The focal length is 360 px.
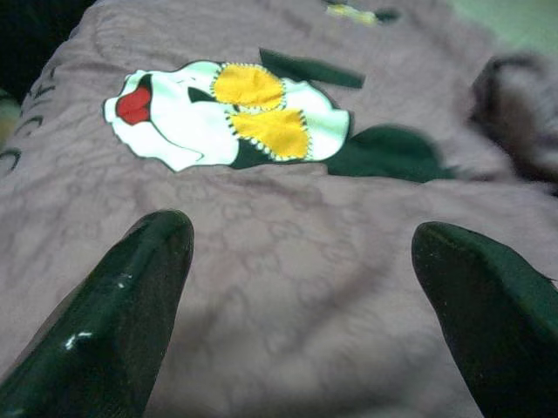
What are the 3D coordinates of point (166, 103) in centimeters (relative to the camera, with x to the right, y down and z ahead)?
(-8.7, -8.1, 27.2)

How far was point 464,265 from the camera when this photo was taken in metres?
0.077

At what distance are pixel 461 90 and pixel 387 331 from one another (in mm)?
332

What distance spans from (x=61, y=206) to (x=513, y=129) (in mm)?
306

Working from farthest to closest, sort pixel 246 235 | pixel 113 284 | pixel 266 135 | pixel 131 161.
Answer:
pixel 266 135, pixel 131 161, pixel 246 235, pixel 113 284

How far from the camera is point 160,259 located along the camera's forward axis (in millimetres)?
76

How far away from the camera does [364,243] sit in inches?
6.53

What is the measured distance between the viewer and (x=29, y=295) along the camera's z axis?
142mm

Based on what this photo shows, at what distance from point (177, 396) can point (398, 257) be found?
0.107 meters

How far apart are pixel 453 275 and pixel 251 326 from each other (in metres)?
0.081

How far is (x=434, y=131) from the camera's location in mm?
280

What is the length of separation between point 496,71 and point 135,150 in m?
0.287

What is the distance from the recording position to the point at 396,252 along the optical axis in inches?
6.48

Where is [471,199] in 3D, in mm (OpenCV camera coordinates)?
(109, -5, 203)

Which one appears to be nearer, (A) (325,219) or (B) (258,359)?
(B) (258,359)

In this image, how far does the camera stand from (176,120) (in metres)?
0.259

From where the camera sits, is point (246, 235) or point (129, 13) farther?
point (129, 13)

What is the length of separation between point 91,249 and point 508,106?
300mm

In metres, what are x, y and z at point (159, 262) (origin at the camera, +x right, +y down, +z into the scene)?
(-0.026, 0.011, 0.075)

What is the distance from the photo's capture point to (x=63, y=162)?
21.4cm

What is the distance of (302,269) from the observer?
0.153 metres

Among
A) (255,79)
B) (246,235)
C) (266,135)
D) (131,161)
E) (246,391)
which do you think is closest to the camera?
(246,391)

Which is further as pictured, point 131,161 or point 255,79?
point 255,79
